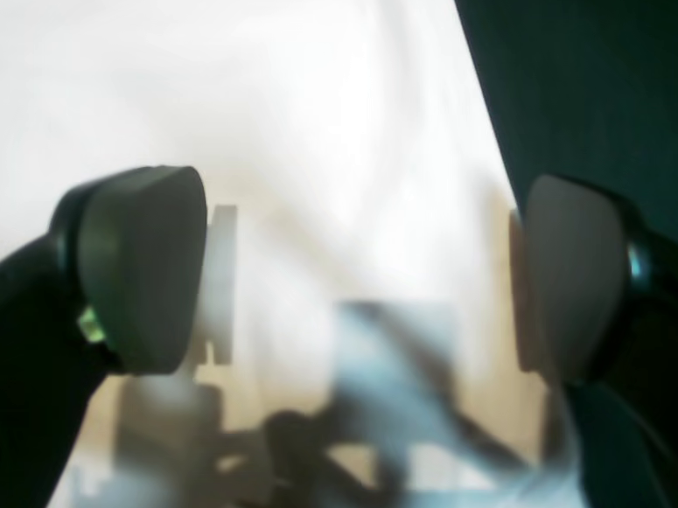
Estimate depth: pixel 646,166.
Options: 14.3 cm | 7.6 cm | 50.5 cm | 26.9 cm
14.3 cm
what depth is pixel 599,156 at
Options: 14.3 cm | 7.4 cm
14.3 cm
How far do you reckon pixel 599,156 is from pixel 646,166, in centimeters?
1.5 cm
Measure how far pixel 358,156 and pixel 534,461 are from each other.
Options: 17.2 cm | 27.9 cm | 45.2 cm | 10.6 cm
10.6 cm
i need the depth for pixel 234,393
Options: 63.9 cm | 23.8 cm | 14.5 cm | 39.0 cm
14.5 cm
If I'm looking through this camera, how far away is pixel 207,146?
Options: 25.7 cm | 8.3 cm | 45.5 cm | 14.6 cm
14.6 cm
